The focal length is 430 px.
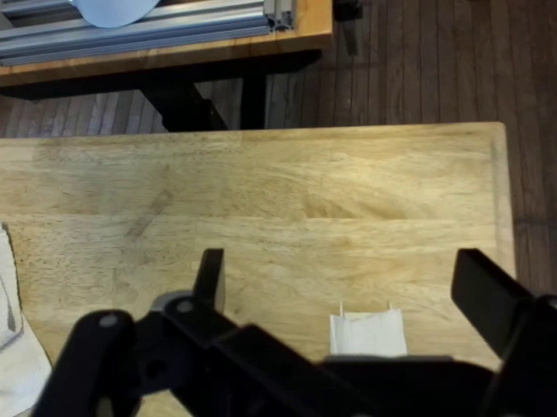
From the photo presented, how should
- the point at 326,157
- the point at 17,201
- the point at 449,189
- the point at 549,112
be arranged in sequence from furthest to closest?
the point at 549,112 → the point at 17,201 → the point at 326,157 → the point at 449,189

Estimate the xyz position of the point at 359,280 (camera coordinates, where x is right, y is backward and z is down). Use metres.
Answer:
(0.080, -0.425, 0.071)

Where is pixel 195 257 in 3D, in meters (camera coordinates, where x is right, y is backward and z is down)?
(-0.091, -0.463, 0.054)

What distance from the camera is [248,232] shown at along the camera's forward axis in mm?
461

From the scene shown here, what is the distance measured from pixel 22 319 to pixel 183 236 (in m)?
0.211

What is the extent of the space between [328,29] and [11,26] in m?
0.517

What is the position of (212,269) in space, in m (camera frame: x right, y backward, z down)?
(-0.022, -0.136, 0.020)

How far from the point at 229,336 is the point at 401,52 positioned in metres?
1.648

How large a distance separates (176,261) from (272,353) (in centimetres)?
39.5

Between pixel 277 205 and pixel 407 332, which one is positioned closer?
pixel 407 332

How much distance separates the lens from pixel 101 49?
0.637 metres

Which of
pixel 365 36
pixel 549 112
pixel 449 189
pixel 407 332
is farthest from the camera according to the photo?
pixel 365 36

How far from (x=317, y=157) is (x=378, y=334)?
0.194 meters

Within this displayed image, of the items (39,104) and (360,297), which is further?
(39,104)

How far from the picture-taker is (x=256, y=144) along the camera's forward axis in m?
0.490

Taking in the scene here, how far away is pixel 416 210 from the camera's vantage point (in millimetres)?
434

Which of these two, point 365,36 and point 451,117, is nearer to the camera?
point 451,117

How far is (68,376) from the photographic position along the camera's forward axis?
8.6 centimetres

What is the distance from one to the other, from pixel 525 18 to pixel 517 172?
58.1 cm

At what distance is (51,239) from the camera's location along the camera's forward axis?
19.92 inches

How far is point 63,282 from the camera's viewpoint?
1.594 ft

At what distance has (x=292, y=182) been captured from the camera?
46.7cm

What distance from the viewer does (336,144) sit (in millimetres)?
471
